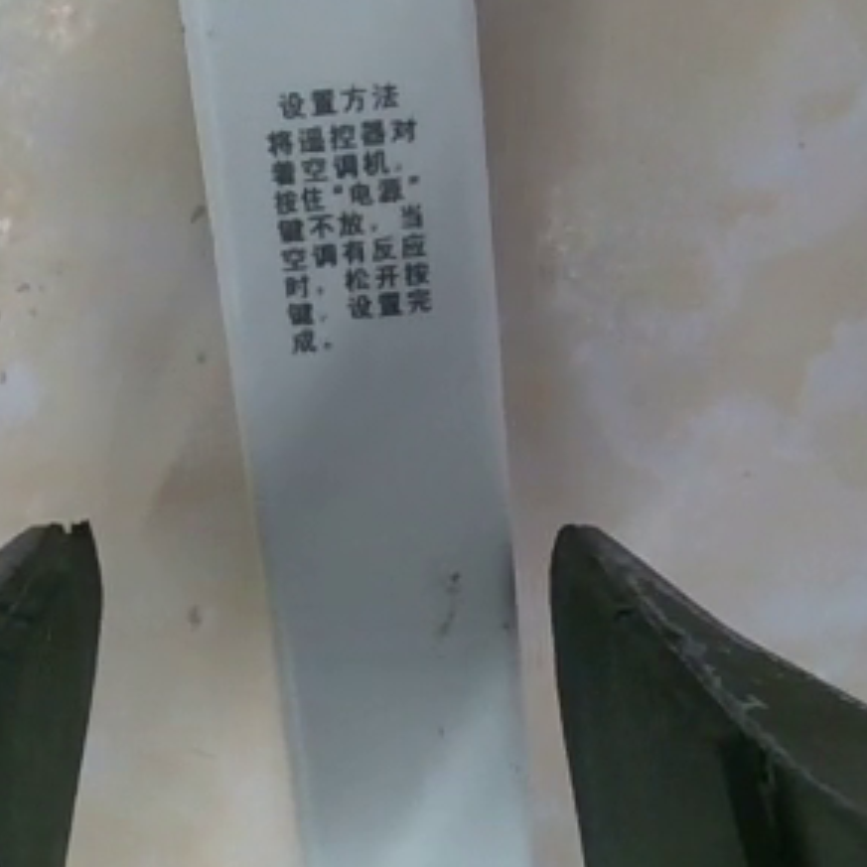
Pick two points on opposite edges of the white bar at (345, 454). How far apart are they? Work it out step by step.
True size ≈ 2.7 cm
Edges: (251, 465), (500, 438)
Size in the image = √((500 - 251)² + (465 - 438)²) = 250 px
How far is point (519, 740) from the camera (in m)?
0.152
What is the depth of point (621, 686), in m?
0.110
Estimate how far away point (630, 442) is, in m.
0.168
